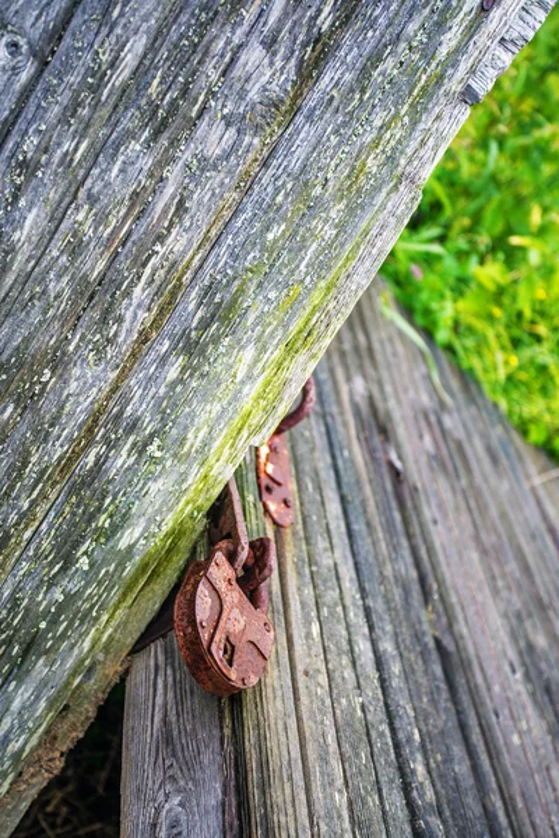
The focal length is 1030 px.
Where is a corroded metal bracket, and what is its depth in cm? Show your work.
Pixel: (281, 464)
Endpoints: (270, 517), (309, 379)
Size in pixels = √((309 − 270)² + (517 − 379)²) = 143 px
Real size ≈ 9.0 cm
Distance = focal length × real size ÷ size in pixels = 1030 × 9.0 ÷ 143 = 64.8 cm
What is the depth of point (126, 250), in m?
0.468
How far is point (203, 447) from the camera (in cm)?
52.4
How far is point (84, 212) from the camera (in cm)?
45.5
